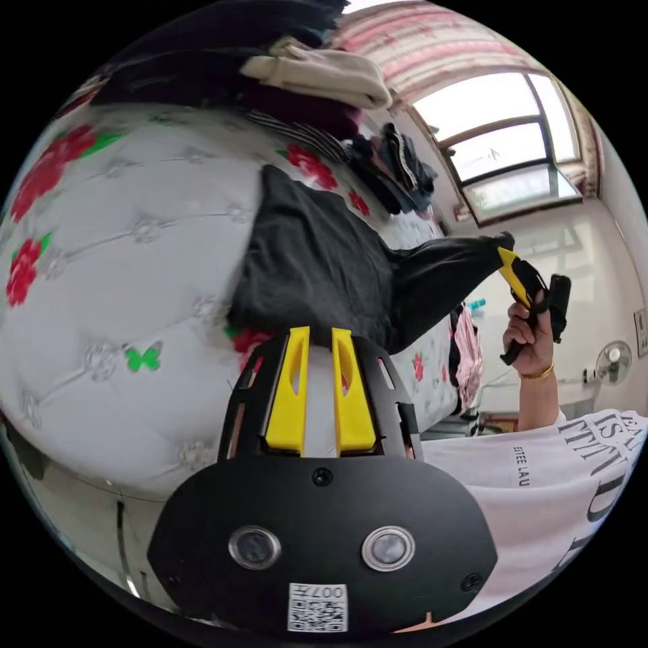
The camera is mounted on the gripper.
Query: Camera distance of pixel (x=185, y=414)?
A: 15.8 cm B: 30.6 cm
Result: A
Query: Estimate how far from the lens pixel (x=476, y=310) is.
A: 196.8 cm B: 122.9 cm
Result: A
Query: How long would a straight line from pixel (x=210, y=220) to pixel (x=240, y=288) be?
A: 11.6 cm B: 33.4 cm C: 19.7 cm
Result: A
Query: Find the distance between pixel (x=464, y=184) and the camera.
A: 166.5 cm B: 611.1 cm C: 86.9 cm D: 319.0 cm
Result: A
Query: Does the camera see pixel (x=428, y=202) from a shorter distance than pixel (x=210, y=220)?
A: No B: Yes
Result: A
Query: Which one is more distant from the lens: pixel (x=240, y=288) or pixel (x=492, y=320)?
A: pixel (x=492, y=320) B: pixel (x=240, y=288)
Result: A
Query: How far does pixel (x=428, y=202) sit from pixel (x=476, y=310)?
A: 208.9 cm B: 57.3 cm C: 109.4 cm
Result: A
